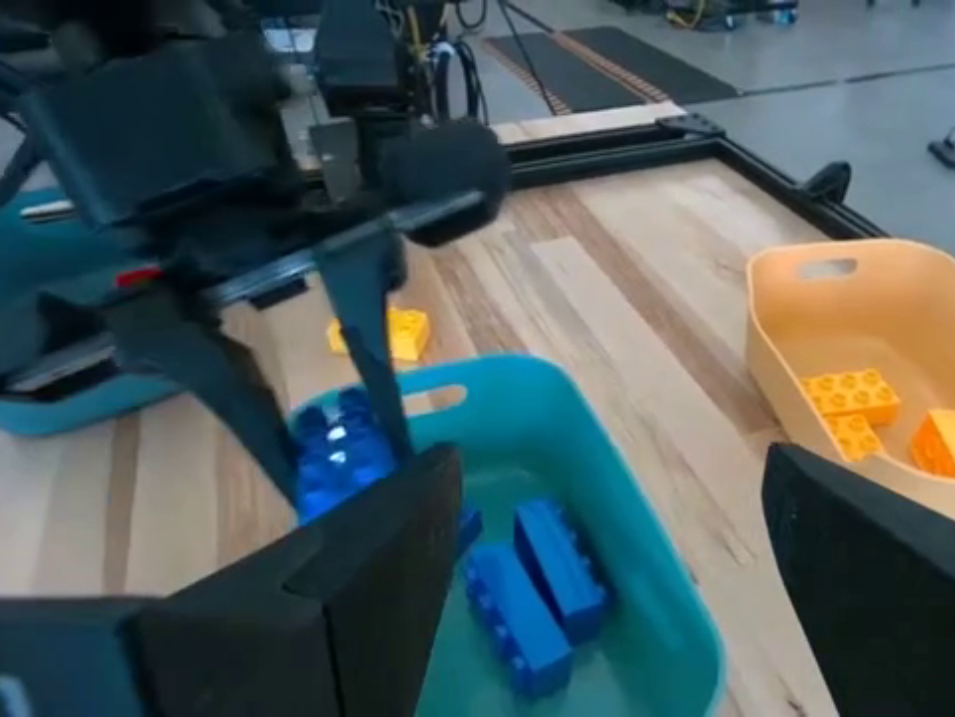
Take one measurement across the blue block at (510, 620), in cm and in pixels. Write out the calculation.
Actual size ≈ 2.6 cm
Opposite edges: (491, 630), (544, 603)
Apparent size = √((544 − 491)² + (630 − 603)²) = 59 px
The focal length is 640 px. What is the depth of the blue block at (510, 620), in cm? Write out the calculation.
Depth = focal length × actual size / apparent size = 640 × 2.6 / 59 = 28.2 cm
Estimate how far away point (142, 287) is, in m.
0.203
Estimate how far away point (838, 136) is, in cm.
309.3
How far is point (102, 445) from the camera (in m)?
0.392
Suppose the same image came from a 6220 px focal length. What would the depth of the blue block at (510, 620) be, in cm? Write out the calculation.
Depth = focal length × actual size / apparent size = 6220 × 2.6 / 59 = 274.1 cm
